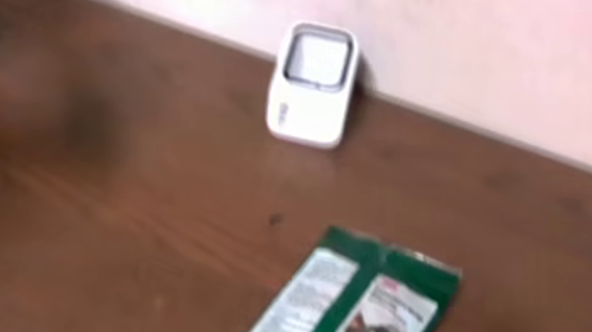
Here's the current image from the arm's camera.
Q1. What's the white barcode scanner's width? Report lengths in millimeters. A rough figure will do. Tell me briefly.
A1. A grasp on the white barcode scanner requires a jaw opening of about 87 millimetres.

Q2. Tell me how far into the scene the white barcode scanner sits, measured from the camera. Report lengths in millimeters. A rough figure will do. Tell me briefly.
A2. Looking through the camera, the white barcode scanner is about 621 millimetres away.

Q3. What's the overall length of the white barcode scanner? Report lengths in millimeters. A rough figure will do. Tell me briefly.
A3. From one end to the other, the white barcode scanner is roughly 145 millimetres.

